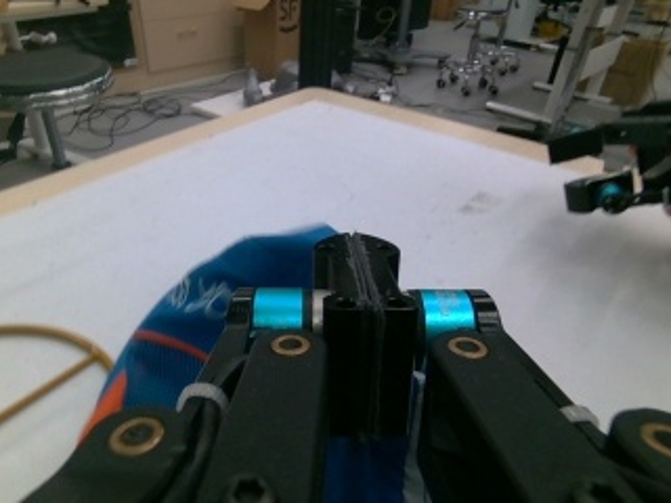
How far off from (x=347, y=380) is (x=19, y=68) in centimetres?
117.3

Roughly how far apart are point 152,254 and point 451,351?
29.2 centimetres

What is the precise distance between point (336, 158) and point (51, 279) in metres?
0.295

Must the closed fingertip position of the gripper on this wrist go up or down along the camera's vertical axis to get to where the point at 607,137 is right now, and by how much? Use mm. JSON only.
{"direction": "up", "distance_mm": 98}

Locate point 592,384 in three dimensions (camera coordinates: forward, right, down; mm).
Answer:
(261, 143, 74)

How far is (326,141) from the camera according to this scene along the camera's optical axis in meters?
0.518

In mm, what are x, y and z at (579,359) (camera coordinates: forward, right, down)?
(276, 144, 64)

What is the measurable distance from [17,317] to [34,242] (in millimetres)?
82

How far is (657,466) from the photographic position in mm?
52

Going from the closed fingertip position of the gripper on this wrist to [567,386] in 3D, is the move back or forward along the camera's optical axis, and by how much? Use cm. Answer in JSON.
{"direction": "forward", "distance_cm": 14.5}

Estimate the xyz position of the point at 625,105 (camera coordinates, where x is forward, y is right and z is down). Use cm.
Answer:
(294.6, 181.5, -91.4)

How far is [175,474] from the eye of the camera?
5.1 centimetres

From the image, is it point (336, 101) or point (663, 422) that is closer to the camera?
point (663, 422)

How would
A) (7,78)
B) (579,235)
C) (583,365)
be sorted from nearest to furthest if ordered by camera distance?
(583,365) < (579,235) < (7,78)

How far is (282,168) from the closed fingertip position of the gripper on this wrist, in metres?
0.355

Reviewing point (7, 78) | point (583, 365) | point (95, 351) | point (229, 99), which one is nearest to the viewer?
point (95, 351)

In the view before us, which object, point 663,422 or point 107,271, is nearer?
point 663,422

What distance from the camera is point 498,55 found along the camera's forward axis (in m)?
3.474

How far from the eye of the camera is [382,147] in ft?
1.689

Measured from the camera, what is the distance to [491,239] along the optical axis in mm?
377

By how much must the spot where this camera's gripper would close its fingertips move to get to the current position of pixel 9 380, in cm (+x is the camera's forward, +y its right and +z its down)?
(11.3, -17.3, 6.0)

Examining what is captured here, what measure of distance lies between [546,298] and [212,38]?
302.3 centimetres

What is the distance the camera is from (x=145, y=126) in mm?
2164

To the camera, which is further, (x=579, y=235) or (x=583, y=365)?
(x=579, y=235)

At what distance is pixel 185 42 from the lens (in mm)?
2713

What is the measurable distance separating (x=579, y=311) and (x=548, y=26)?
544.5 centimetres

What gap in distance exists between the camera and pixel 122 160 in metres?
0.459
